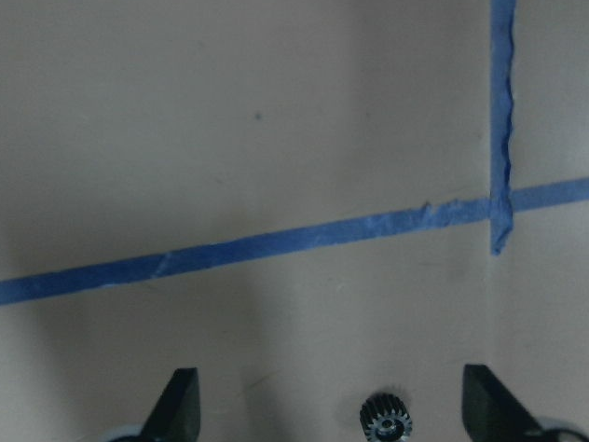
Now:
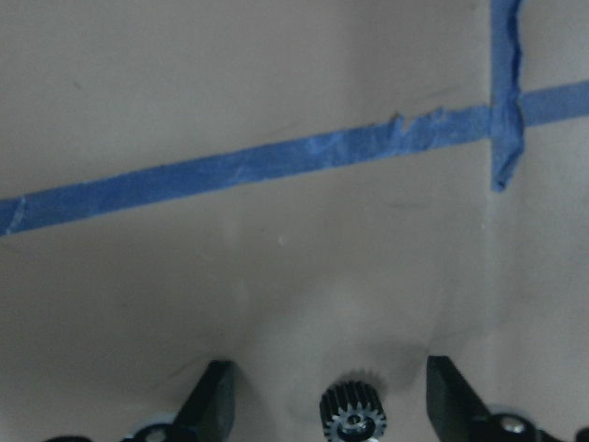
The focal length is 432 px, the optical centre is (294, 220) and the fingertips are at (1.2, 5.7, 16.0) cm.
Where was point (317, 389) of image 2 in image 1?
[358, 400]
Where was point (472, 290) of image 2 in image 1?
[476, 326]
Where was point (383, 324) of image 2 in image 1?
[410, 350]
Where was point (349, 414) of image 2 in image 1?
[383, 419]
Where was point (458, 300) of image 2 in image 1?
[466, 333]
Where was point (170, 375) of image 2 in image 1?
[250, 385]
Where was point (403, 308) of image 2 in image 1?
[425, 338]
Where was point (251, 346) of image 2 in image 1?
[311, 365]
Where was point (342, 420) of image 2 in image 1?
[378, 423]
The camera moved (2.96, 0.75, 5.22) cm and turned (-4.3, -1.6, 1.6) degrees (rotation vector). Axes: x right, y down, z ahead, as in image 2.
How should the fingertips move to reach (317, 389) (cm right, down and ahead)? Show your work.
Match in image 1: (358, 400)
Lens distortion: small
Without the rotation = (358, 400) rotated by (4.3, 1.6, -1.6) degrees = (373, 362)
Shift in x = 373 − 317 = 56 px
Pixels from centre = 373 − 294 = 79 px
Depth = (focal length × move right − pixels from centre × move ahead) / shift = (432 × 2.96 − 79 × 5.22) / 56 = (1278.72 − 412.38) / 56 = 866.34 / 56 = 15.5 cm
Right of the camera = (x − centre x) × depth / focal length = (317 − 294) × 15.5 / 432 = 0.8 cm
Down from the camera = (y − centre y) × depth / focal length = (389 − 220) × 15.5 / 432 = 6.1 cm
From the fingertips = (right, down, depth) − fingertips = (0.8, 6.1, 15.5) − (1.2, 5.7, 16.0) = (-0.4, 0.4, -0.5) cm
Between the fingers? yes
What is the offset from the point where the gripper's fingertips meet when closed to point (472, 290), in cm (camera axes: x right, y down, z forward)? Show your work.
Match in image 1: (476, 326)
Lens distortion: small
Without the rotation = (476, 326) rotated by (4.3, 1.6, -1.6) degrees = (490, 288)
Shift in x = 490 − 472 = 18 px
Pixels from centre = 490 − 294 = 196 px
Depth = (focal length × move right − pixels from centre × move ahead) / shift = (432 × 2.96 − 196 × 5.22) / 18 = (1278.72 − 1023.12) / 18 = 255.6 / 18 = 14.2 cm
Right of the camera = (x − centre x) × depth / focal length = (472 − 294) × 14.2 / 432 = 5.9 cm
Down from the camera = (y − centre y) × depth / focal length = (290 − 220) × 14.2 / 432 = 2.3 cm
From the fingertips = (right, down, depth) − fingertips = (5.9, 2.3, 14.2) − (1.2, 5.7, 16.0) = (4.7, -3.4, -1.8) cm
Between the fingers? no
